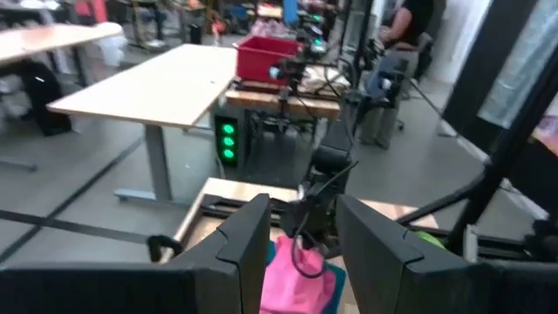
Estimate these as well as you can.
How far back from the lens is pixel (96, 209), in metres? 2.08
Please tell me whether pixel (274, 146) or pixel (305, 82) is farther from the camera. pixel (274, 146)
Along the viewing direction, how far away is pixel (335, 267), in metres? 0.67
